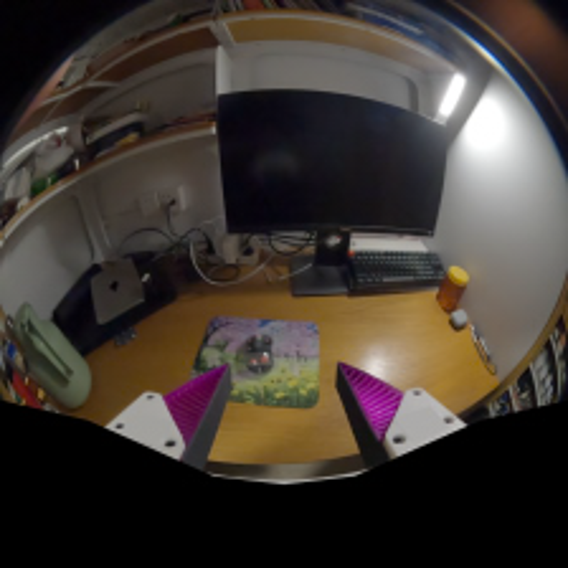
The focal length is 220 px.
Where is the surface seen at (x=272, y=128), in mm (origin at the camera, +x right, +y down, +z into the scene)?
(-23, -307, 360)

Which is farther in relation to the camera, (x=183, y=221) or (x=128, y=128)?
(x=183, y=221)

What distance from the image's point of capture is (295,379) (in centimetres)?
41.1

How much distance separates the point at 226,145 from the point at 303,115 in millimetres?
166

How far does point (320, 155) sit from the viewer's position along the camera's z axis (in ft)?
1.315

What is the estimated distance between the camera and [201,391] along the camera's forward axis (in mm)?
111

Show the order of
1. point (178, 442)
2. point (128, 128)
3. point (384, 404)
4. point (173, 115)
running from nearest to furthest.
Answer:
point (178, 442) → point (384, 404) → point (128, 128) → point (173, 115)

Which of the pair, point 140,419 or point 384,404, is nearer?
point 140,419

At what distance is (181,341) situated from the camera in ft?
1.570

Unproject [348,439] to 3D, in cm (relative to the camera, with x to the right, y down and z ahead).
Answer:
(11.4, 27.8, 30.7)

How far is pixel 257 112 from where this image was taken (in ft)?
1.106

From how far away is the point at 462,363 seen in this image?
1.287 feet

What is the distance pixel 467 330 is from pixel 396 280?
288mm

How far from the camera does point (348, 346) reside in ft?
1.553

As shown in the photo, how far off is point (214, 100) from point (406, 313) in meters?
0.844

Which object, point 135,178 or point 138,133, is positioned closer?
point 138,133

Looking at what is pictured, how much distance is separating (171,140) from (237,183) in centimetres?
18.0

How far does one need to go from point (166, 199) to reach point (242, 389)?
641 millimetres

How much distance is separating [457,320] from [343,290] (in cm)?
35.8

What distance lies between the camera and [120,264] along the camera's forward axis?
2.008 ft

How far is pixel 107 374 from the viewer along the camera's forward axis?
1.225ft

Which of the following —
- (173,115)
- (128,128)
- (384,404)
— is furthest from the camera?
(173,115)

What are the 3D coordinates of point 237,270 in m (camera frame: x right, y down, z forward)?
(-0.151, -0.042, 0.700)
